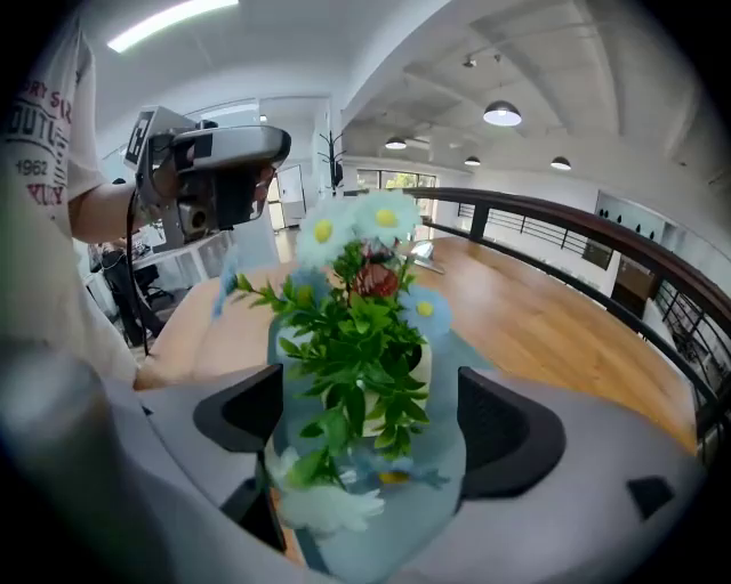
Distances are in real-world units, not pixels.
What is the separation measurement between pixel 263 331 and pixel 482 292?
42.4 cm

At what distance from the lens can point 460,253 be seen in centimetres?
53.8

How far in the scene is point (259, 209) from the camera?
0.16 m

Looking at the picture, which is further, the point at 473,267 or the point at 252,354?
the point at 473,267

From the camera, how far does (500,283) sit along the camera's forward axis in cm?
36.3

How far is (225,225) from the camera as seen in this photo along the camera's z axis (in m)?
0.15

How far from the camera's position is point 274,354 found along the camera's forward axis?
20.4cm

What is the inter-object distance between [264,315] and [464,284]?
16.24 inches

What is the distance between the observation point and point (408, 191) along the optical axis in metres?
1.18

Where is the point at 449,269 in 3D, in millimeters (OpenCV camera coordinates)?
(215, -49, 426)

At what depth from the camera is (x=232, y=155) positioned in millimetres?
89

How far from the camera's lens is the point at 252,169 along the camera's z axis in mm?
114

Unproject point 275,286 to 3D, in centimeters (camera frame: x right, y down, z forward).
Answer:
(-19.6, -0.3, 34.6)

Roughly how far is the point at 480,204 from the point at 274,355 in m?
0.94

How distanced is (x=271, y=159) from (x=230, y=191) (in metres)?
0.06

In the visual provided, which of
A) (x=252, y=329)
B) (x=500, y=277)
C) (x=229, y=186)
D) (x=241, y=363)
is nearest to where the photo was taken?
(x=229, y=186)

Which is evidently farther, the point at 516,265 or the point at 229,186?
the point at 516,265

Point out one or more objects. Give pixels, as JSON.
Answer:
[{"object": "plant", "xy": [363, 331]}]
